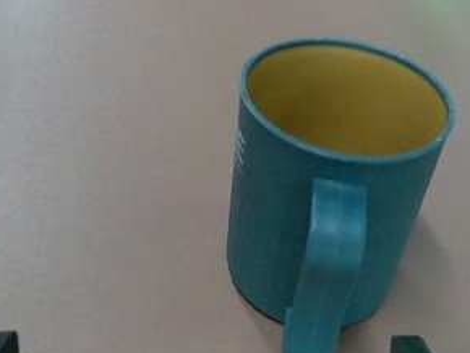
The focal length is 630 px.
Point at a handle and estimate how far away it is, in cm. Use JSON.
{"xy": [333, 256], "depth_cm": 19.7}
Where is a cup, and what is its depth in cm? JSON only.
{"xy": [344, 122], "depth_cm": 27.1}
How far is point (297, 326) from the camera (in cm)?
21.6
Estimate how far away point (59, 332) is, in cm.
24.2
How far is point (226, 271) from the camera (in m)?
0.275
